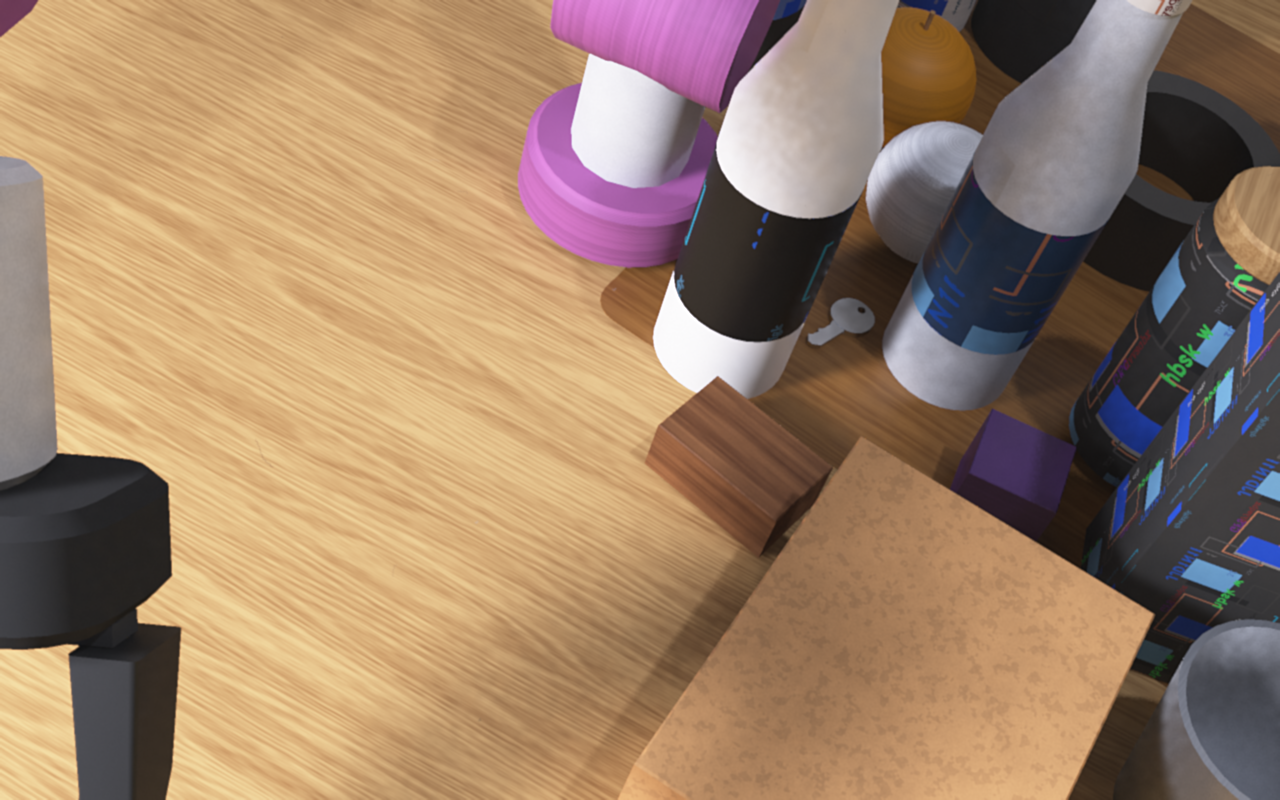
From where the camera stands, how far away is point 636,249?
75.5cm

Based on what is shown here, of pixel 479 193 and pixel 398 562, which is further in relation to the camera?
pixel 479 193

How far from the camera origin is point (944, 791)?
0.548 m

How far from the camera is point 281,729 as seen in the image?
60.0 centimetres

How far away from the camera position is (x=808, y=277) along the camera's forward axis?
67.8 cm

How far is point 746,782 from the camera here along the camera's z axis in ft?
1.755

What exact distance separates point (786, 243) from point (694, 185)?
11.4 centimetres

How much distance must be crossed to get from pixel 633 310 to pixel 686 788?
0.277m

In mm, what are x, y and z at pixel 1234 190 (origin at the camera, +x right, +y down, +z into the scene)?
(227, -80, 650)

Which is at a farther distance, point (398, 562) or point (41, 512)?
point (398, 562)

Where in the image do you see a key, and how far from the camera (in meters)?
[844,322], 0.772 meters

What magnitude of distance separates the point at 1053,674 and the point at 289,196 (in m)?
0.388

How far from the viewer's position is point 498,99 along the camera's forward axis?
819 mm

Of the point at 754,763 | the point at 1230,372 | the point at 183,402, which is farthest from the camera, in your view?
the point at 183,402

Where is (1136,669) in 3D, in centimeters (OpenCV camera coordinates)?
(20.1, 10.9, 68.9)

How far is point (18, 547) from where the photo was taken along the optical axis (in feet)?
1.148

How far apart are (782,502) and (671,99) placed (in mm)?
176

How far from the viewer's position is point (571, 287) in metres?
0.755
